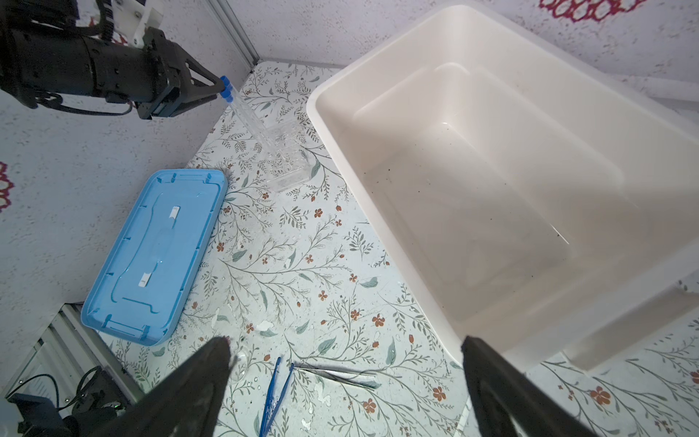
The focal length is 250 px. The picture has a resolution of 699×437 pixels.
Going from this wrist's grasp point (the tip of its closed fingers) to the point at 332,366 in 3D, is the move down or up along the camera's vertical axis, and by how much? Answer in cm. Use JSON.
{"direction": "down", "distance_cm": 15.1}

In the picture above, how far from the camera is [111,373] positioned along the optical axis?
1.426 ft

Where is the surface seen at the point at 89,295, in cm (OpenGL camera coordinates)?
(-53.4, -16.2, -50.4)

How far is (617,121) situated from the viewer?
8.17 inches

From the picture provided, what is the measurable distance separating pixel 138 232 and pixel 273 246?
352mm

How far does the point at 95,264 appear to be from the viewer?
569 mm

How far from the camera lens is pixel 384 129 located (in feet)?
1.270

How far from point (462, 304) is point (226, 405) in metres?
0.368

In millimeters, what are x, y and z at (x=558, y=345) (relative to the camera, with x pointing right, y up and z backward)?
(132, -78, -152)

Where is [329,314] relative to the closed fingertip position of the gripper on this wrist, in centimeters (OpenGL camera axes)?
(-2.6, -9.4, -27.6)

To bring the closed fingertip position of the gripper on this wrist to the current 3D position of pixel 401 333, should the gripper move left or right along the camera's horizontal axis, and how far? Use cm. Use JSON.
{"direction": "right", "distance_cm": 7.4}

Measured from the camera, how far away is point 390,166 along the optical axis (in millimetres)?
437

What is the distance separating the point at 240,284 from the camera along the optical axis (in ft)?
1.419

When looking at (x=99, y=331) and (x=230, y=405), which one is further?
(x=99, y=331)

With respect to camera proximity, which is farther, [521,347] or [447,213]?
[447,213]

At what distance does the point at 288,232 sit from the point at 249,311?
139 millimetres

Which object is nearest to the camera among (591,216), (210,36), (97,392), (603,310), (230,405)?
(603,310)

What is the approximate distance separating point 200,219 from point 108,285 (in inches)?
9.22

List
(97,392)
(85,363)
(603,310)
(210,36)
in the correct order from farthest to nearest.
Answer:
(210,36) → (85,363) → (97,392) → (603,310)

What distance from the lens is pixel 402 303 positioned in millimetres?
347

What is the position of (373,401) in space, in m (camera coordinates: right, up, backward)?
(0.034, -0.227, -0.312)

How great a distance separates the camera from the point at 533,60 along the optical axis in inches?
9.84

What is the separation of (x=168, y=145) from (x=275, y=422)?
2.080 feet

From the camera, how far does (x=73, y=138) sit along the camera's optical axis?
0.481 metres

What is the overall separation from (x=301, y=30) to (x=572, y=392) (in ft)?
2.485

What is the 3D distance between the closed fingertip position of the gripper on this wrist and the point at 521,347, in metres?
0.132

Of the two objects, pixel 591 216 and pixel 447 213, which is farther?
pixel 447 213
